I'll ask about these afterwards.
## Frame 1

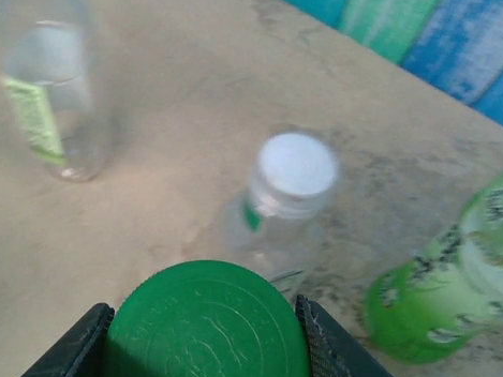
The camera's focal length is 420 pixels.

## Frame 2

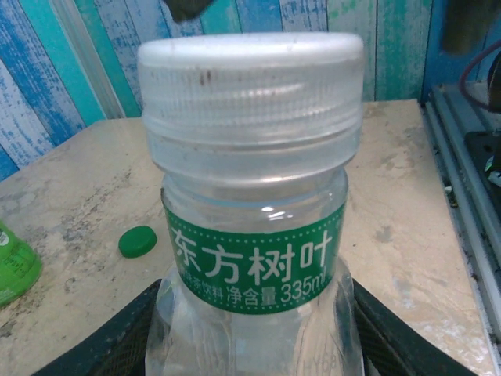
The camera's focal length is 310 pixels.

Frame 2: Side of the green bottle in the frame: left.
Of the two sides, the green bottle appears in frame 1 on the right.
